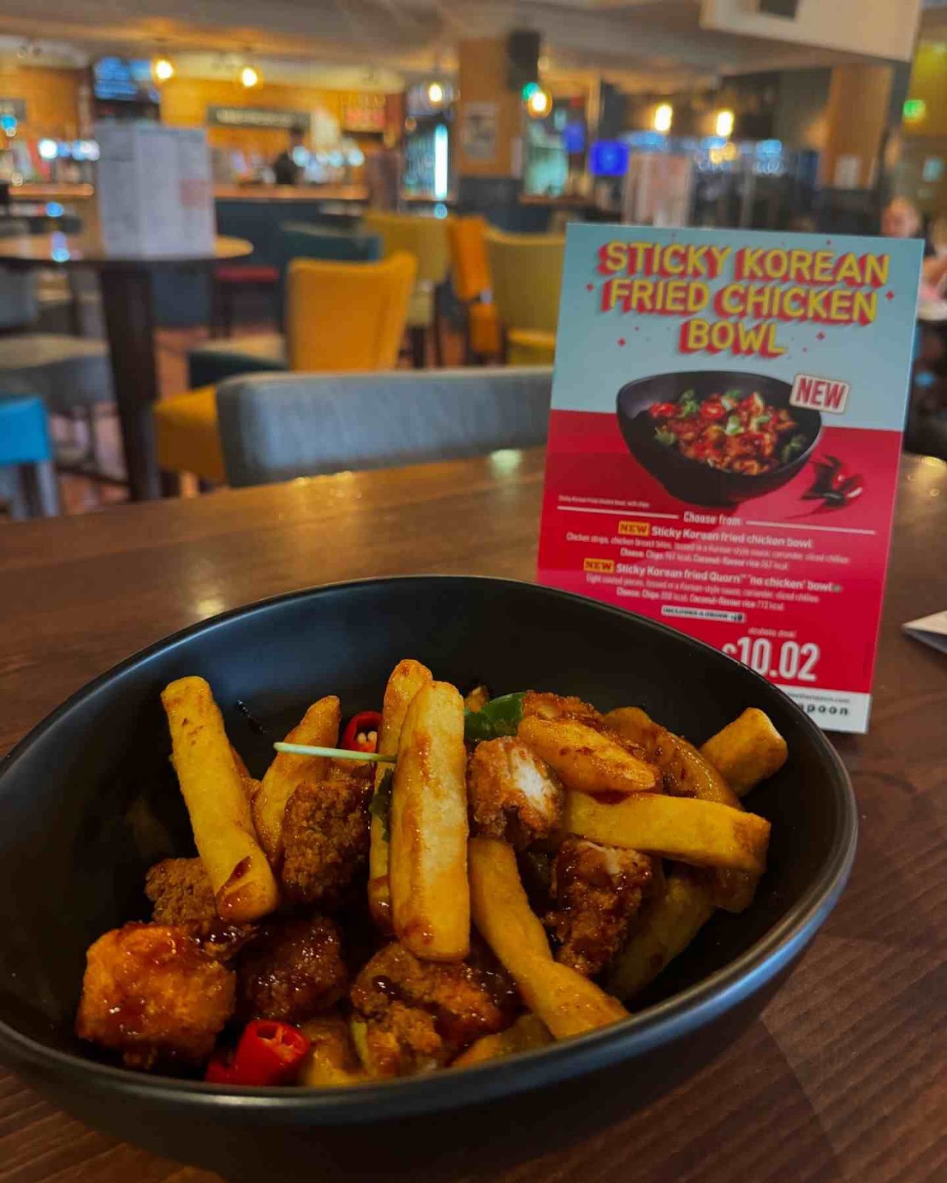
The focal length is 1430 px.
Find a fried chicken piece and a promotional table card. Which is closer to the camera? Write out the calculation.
Fried chicken piece: at (423, 1011), depth ≈ 40.5 cm
Promotional table card: at (734, 441), depth ≈ 57.9 cm
Comparison: 40.5 < 57.9
Closer to the camera: fried chicken piece
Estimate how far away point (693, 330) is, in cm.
57.6
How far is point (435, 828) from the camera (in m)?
0.421
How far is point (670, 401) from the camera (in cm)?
58.5
